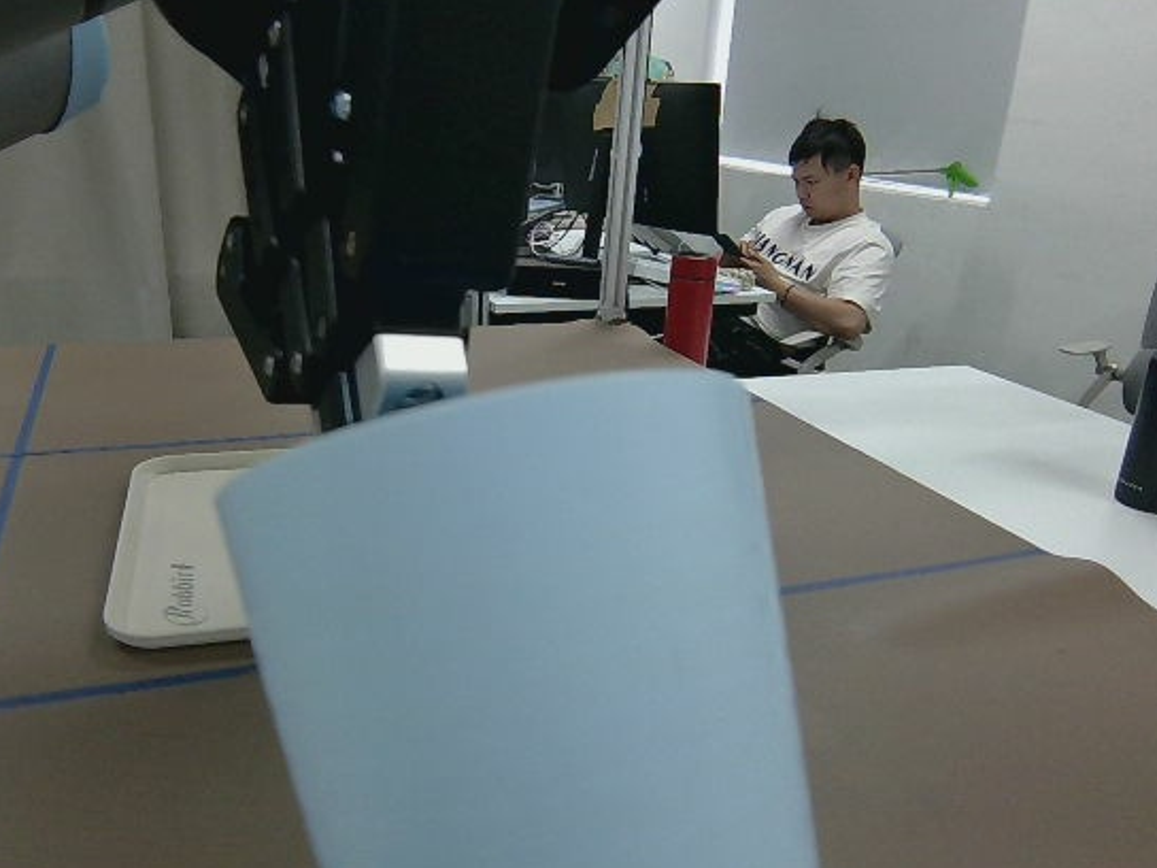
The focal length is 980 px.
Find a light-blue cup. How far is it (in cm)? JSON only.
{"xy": [517, 630], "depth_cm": 12.3}
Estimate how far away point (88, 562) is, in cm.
71.5
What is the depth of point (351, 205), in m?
0.176
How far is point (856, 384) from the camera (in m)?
1.622
